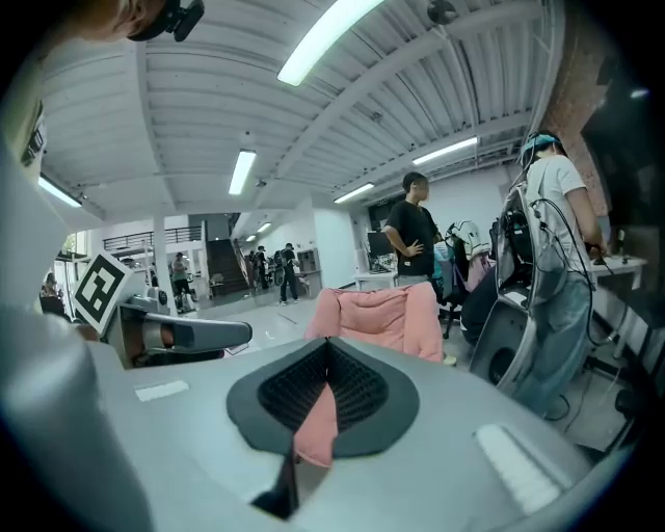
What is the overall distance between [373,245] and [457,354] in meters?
1.607

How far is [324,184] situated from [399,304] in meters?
3.636

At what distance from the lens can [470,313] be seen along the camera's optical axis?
0.834 m

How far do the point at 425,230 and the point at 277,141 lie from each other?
232.2 centimetres

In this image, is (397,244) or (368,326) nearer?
(368,326)

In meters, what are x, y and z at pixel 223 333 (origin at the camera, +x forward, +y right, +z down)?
(0.121, -0.097, 0.065)

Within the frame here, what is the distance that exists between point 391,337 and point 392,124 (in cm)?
277.6

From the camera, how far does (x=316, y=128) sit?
5.471 ft

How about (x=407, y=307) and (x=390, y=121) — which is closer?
(x=407, y=307)

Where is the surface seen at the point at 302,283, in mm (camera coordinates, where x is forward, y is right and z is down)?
(3759, -661, 503)

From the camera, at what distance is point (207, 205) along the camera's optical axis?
9.886 feet

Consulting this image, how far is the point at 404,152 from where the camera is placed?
258.4cm

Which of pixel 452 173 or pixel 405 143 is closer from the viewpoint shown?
pixel 405 143

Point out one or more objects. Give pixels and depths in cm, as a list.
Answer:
- chair (379, 318): 74.1 cm

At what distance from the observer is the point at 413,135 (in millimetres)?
2081

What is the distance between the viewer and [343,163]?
287.4 cm

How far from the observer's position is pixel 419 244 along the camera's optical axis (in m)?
1.113

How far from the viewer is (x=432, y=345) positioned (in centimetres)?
48.6
